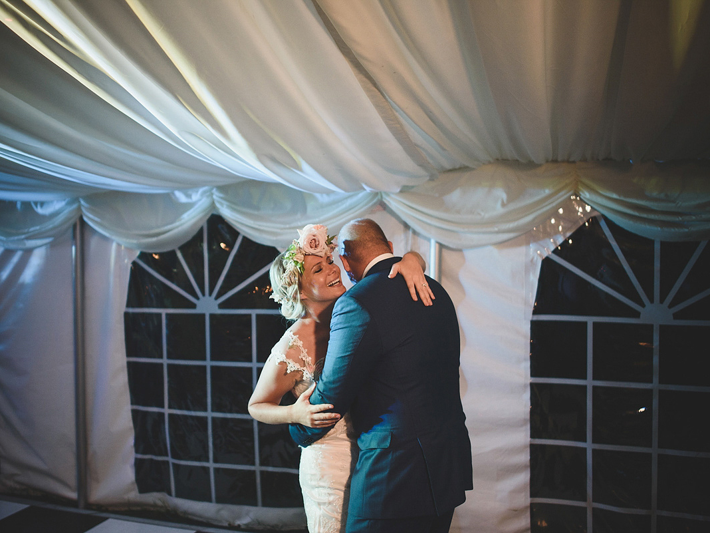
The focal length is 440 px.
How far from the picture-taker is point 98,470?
3459mm

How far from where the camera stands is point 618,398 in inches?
101

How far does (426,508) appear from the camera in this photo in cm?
148

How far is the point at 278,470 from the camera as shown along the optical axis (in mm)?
3085

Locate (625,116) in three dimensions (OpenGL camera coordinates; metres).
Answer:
(1.03, 0.58, -1.70)

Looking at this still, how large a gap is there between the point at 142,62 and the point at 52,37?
23 cm

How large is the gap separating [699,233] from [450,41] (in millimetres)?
2018

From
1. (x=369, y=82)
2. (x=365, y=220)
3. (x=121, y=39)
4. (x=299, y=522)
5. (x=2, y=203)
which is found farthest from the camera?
(x=2, y=203)

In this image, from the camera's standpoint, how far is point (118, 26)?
3.76 feet

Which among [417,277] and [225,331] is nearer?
[417,277]

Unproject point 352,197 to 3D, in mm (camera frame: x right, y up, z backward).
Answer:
(-15, 437, -2793)

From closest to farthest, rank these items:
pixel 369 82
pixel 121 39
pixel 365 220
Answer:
pixel 121 39 < pixel 369 82 < pixel 365 220

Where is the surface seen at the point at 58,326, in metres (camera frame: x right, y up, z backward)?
(-2.40, -0.48, -3.56)

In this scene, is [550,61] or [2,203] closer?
[550,61]

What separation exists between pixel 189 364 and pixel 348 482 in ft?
6.28

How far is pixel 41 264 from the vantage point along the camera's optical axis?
3.61m

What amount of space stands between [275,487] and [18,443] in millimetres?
2353

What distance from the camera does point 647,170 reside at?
2.42 metres

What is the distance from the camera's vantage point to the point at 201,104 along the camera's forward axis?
1530mm

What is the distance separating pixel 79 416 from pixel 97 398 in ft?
0.64

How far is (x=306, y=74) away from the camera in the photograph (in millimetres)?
1380

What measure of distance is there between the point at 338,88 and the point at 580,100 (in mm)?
849

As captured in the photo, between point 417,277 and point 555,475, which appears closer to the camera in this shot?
point 417,277
